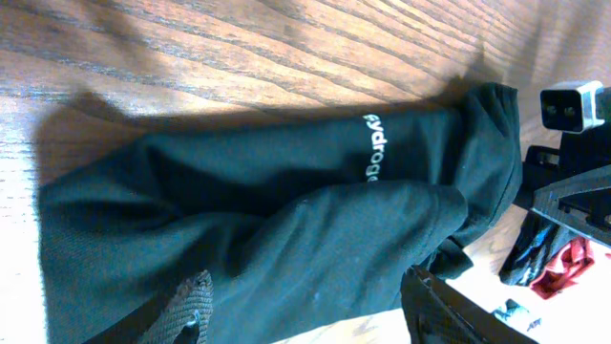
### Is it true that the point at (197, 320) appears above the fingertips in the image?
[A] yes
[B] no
[B] no

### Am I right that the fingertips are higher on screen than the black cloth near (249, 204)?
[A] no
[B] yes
[A] no

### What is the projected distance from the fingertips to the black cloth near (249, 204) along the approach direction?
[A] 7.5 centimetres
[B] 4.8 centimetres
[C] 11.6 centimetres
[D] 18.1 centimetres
[A] 7.5 centimetres

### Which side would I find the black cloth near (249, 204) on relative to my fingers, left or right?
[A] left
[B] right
[A] left

